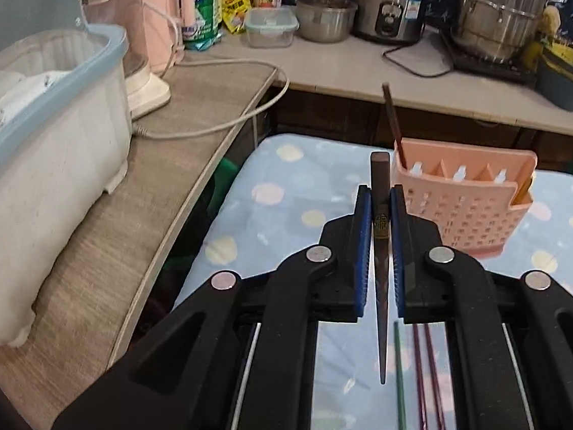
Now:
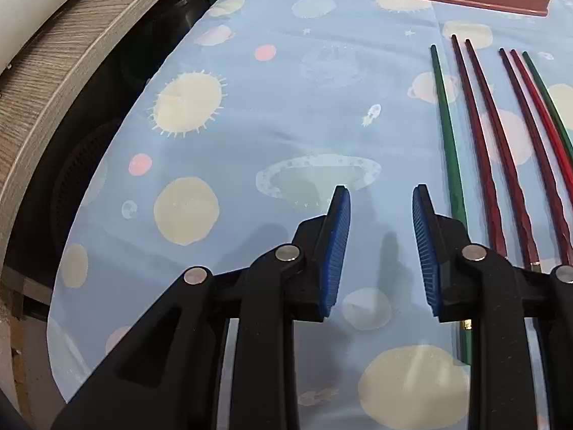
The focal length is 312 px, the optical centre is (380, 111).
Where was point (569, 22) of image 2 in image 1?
[521, 254]
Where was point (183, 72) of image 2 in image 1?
hidden
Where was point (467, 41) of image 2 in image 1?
hidden
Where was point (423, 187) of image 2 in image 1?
out of view
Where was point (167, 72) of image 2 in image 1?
hidden
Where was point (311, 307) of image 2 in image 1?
on the gripper
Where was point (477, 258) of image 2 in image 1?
on the gripper
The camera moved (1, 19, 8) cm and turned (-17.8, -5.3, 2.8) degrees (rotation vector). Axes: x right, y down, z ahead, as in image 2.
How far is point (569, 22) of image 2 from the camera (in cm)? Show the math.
Match in image 1: (521, 254)
Lens distortion: too large to triangulate
Depth ~ 33.5 cm
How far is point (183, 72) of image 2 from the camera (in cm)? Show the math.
Match in image 1: hidden, so can't triangulate
Depth ~ 22.8 cm
